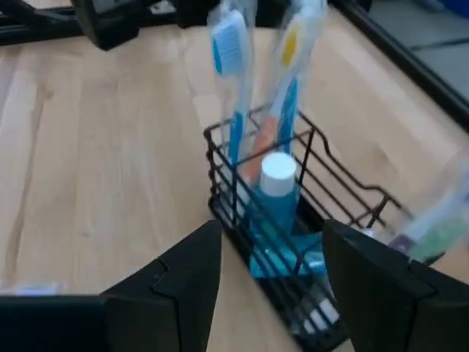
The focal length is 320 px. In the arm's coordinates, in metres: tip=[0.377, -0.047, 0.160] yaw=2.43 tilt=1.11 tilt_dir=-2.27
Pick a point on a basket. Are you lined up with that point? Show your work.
Basket: pixel (320, 336)
Spot straight below the gripper: below the image
Gap right in the image: about 0.038 m
Gap up in the image: about 0.003 m
Image right, in the arm's axes = (cos(yaw), sin(yaw)) = (cos(2.43), sin(2.43)) = (-0.757, 0.653)
Image up, in the arm's axes = (-sin(yaw), cos(yaw)) = (-0.653, -0.757)
Move = gap right * image right + gap up * image up = 0.038 * (-0.757, 0.653) + 0.003 * (-0.653, -0.757) = (-0.031, 0.023) m
Goal = tip + move = (0.377, -0.047) + (-0.031, 0.023) = (0.346, -0.024) m
Length of the move = sqrt((-0.031)^2 + 0.023^2) = 0.039 m
Lined up (within 0.02 m)? 0.039 >= 0.02, so no
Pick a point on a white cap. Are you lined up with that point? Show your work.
White cap: pixel (277, 181)
Spot straight below the gripper: below the image
Gap right in the image: about 0.010 m
Gap up in the image: about 0.072 m
Image right, in the arm's axes = (cos(yaw), sin(yaw)) = (cos(2.43), sin(2.43)) = (-0.757, 0.653)
Image up, in the arm's axes = (-sin(yaw), cos(yaw)) = (-0.653, -0.757)
Move = gap right * image right + gap up * image up = 0.010 * (-0.757, 0.653) + 0.072 * (-0.653, -0.757) = (-0.055, -0.048) m
Goal = tip + move = (0.377, -0.047) + (-0.055, -0.048) = (0.322, -0.095) m
Length of the move = sqrt((-0.055)^2 + (-0.048)^2) = 0.073 m
Lined up (within 0.02 m)? 0.073 >= 0.02, so no
